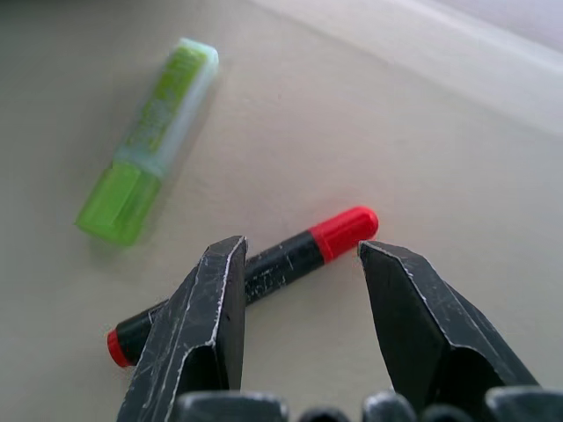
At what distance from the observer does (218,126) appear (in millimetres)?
179

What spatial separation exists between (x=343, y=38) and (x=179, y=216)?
0.137 m

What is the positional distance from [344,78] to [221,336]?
169 mm

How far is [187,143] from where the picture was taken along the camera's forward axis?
0.575 feet

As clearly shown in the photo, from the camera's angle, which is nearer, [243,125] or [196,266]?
[196,266]

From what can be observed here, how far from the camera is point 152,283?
0.507 feet

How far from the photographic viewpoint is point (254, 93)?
0.186 meters

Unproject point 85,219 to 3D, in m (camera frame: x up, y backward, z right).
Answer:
(-0.004, -0.148, -0.082)

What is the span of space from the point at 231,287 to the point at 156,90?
133 millimetres

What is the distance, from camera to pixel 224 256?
0.255 feet

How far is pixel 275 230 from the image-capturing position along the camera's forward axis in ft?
0.544

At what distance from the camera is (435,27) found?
0.203 metres

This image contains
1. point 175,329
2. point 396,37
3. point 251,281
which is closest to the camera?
point 175,329

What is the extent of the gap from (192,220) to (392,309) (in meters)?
0.111

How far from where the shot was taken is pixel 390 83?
0.192 meters

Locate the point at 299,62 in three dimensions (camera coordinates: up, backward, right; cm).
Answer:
(8.2, -19.3, 1.2)

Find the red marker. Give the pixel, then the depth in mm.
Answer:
(290, 259), 148 mm

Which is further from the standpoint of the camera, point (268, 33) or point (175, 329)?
point (268, 33)
